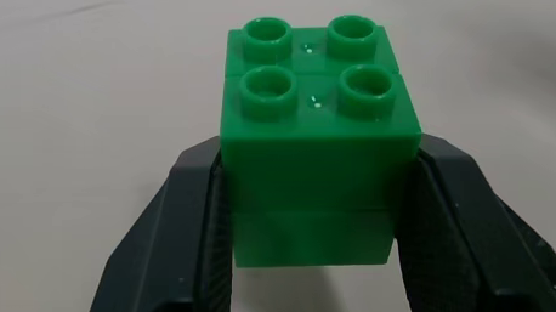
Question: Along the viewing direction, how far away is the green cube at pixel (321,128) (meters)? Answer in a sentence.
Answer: Measured from the camera, the green cube at pixel (321,128) is 0.077 m away.

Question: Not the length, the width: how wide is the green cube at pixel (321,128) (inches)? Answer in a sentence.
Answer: The green cube at pixel (321,128) is roughly 1.2 in across.

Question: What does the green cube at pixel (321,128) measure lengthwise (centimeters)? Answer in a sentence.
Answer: Physically, the green cube at pixel (321,128) is about 5.0 cm in length.

